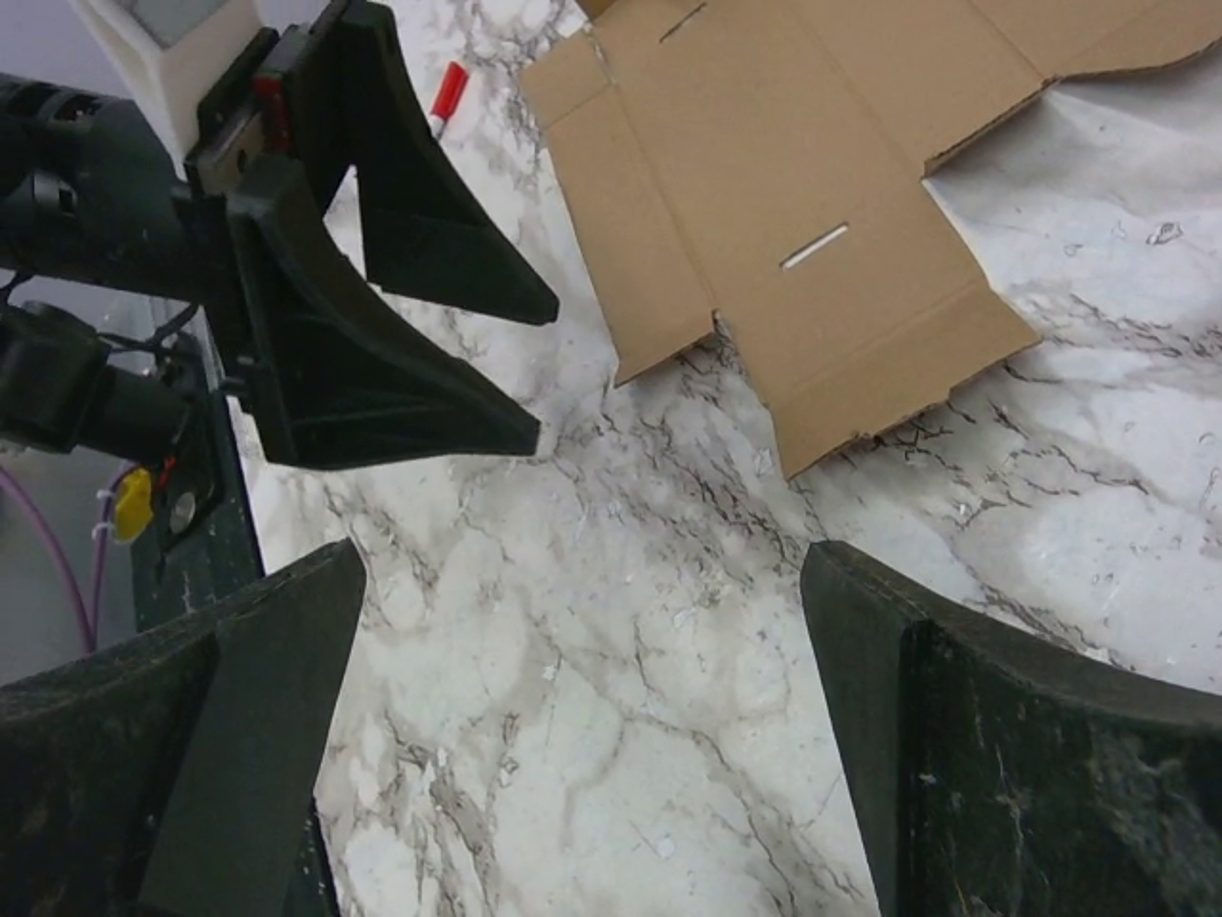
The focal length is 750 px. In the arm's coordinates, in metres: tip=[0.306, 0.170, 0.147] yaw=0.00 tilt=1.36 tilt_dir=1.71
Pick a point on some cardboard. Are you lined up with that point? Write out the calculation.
Cardboard: at (745, 144)
Where the gripper would land if lowered vertically: (812, 655)
Offset right in the image ≈ 0.002 m
Offset up in the image ≈ 0.227 m
Image right, in the arm's axes = (cos(yaw), sin(yaw)) = (cos(0.00), sin(0.00)) = (1.000, 0.000)
Image up, in the arm's axes = (-sin(yaw), cos(yaw)) = (0.000, 1.000)
Move = offset right · image right + offset up · image up = 0.002 · (1.000, 0.000) + 0.227 · (0.000, 1.000) = (0.002, 0.227) m
New position = tip + move = (0.306, 0.170) + (0.002, 0.227) = (0.308, 0.397) m
Length of the move = √(0.002² + 0.227²) = 0.227 m
Lined up (within 0.02 m)? 0.227 ≥ 0.02, so no
